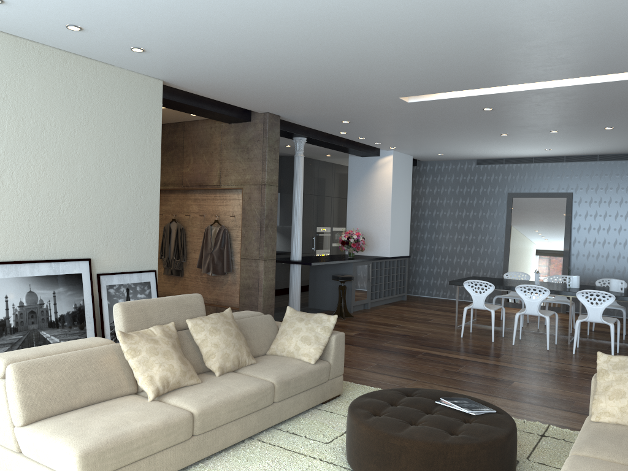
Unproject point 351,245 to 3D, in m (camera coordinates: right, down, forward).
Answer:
(0.68, 0.18, 9.80)

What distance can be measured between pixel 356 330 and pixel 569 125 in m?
4.12

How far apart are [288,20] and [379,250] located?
710 cm

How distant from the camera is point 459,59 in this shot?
4.73 metres

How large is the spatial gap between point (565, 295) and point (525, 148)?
3300mm

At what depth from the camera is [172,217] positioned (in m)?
8.42

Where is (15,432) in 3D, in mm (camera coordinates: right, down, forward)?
(-1626, 1074, 2964)

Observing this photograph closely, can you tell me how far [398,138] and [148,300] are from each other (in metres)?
6.16

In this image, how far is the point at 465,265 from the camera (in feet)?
37.9

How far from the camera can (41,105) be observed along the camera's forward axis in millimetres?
4679

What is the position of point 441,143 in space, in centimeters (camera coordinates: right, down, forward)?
(223, -160, 946)

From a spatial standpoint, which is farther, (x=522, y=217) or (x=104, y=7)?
(x=522, y=217)

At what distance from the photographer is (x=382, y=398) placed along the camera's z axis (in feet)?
12.1

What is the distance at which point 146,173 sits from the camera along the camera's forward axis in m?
5.64

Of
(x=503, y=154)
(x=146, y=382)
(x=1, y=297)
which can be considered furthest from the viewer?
(x=503, y=154)

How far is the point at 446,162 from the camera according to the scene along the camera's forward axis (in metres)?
11.8

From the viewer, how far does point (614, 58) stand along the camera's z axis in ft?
15.0

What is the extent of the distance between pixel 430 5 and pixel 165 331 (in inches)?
112

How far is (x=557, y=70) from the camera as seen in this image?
494 cm

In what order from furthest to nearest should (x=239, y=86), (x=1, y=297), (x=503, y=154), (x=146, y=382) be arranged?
(x=503, y=154) > (x=239, y=86) > (x=1, y=297) > (x=146, y=382)

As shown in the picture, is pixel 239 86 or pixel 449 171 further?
pixel 449 171

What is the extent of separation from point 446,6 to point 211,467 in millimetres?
3311
